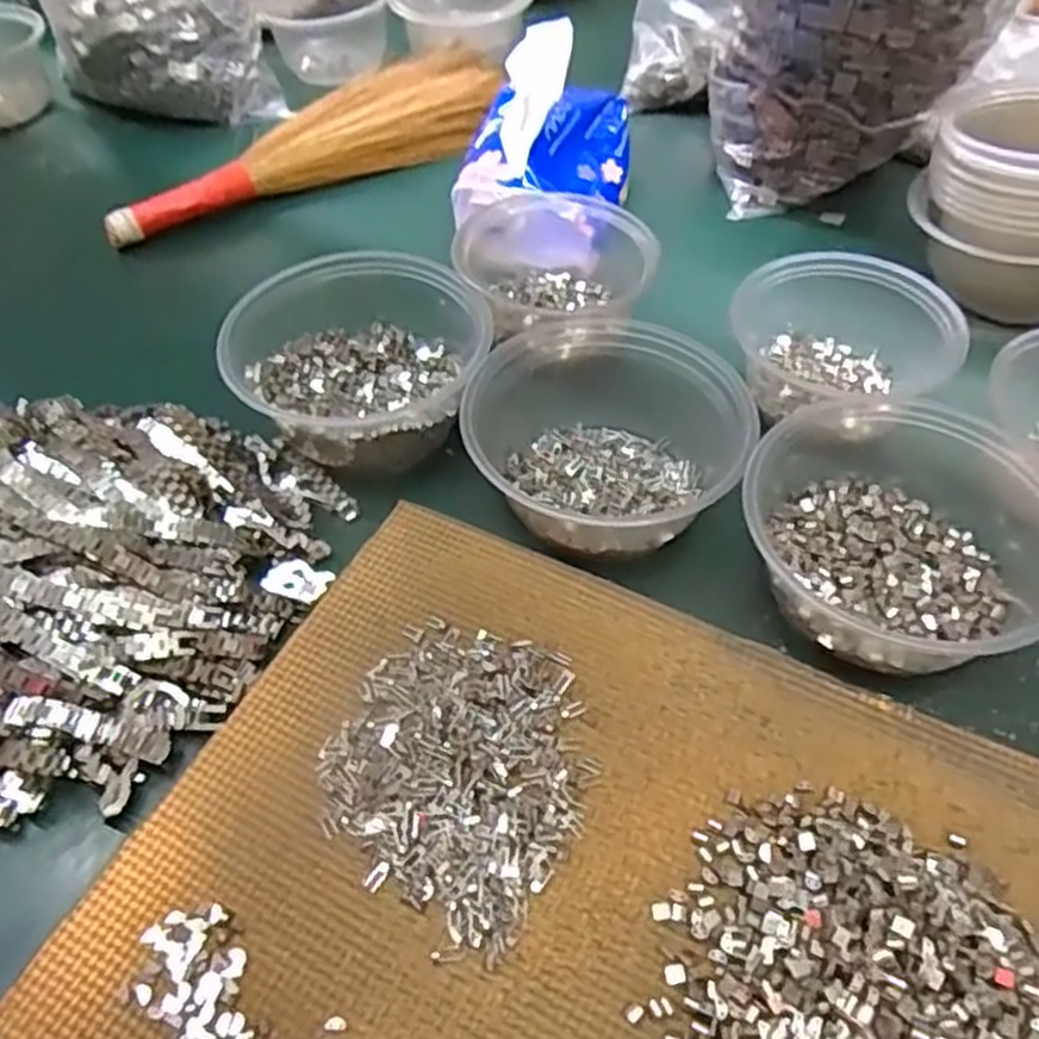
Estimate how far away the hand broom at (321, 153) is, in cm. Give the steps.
Edge pixels: (110, 211), (490, 102)
True size ≈ 28.7 cm
Apparent size = √((490 − 110)² + (211 − 102)²) = 395 px
Focal length ≈ 870 px
Depth = focal length × true size / apparent size = 870 × 28.7 / 395 = 63.2 cm
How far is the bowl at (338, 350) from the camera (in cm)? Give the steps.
Edge pixels: (214, 347), (492, 345)
True size ≈ 14.7 cm
Apparent size = √((492 − 214)² + (347 − 345)²) = 278 px
Depth = focal length × true size / apparent size = 870 × 14.7 / 278 = 46.0 cm
